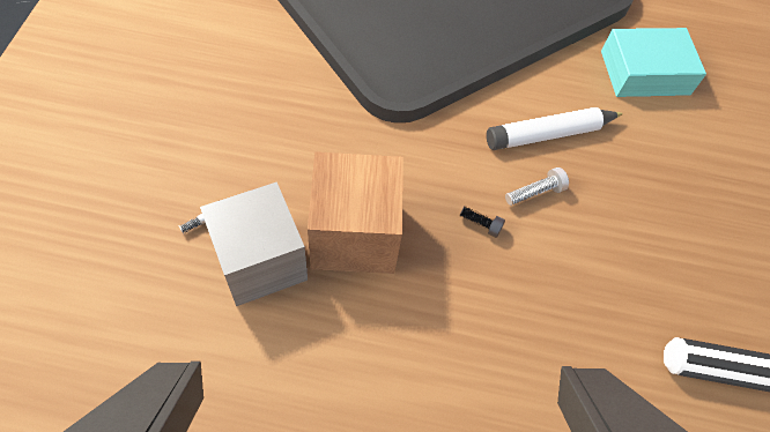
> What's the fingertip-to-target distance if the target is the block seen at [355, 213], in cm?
18.5 centimetres
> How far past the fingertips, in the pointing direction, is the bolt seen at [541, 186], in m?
0.248 metres
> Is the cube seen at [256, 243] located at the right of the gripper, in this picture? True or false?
false
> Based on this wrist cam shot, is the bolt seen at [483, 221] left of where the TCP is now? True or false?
false
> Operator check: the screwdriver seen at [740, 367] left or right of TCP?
right
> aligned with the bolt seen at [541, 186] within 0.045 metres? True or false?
false
